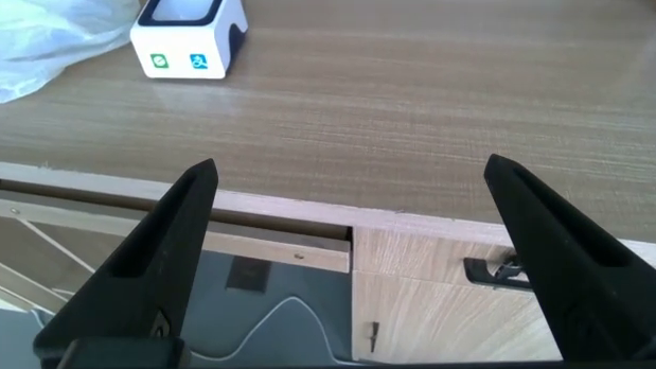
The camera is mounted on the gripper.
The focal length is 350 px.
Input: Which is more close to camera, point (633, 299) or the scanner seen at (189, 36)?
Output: Point (633, 299) is the nearer one.
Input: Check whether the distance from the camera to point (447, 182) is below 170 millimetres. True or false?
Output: False
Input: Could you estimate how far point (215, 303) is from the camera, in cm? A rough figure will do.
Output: 100 centimetres or so.
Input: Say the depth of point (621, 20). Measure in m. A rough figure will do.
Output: The camera is 0.44 metres from point (621, 20).
